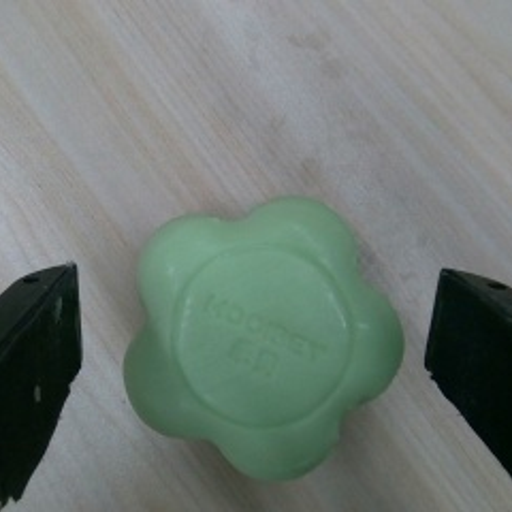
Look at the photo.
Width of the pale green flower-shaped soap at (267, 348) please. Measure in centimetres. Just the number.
6.0
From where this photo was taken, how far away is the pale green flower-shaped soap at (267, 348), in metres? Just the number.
0.099
